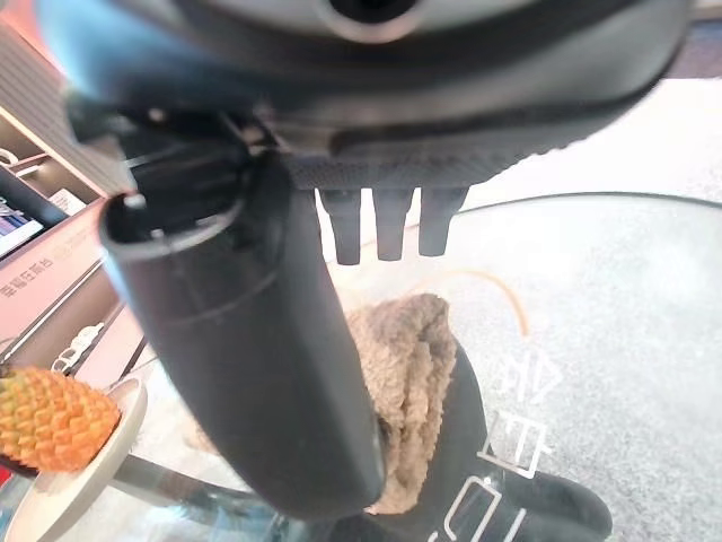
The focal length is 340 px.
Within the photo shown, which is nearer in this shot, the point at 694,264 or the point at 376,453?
the point at 376,453

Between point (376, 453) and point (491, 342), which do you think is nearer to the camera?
point (376, 453)

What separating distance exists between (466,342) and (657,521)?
3.90 inches

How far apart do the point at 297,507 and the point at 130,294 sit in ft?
0.210

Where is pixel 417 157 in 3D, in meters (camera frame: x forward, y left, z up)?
(0.060, -0.010, 0.022)

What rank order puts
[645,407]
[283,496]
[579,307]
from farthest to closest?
[579,307], [645,407], [283,496]

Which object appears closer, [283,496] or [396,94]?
[396,94]

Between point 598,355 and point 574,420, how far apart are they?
0.093 feet

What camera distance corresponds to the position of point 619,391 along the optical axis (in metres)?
0.121

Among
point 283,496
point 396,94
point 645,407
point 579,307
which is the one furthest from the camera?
point 579,307

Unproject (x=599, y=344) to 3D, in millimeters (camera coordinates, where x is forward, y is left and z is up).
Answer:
(136, -96, -26)

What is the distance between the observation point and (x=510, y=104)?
0.161 ft

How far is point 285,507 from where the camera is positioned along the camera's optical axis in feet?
0.269

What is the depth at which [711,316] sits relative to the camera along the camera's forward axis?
117 millimetres

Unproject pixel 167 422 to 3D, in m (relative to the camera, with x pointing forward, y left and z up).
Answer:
(0.356, 0.206, -0.150)

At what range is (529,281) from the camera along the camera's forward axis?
7.11 inches

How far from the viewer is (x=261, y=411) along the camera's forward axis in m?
0.067

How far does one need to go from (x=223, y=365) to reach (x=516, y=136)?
0.063 meters

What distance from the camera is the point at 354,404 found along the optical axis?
77 millimetres

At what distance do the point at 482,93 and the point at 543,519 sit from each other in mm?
130

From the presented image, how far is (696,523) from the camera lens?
0.288 feet

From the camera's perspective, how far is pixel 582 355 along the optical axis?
13.8cm

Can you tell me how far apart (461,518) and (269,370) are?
0.368ft
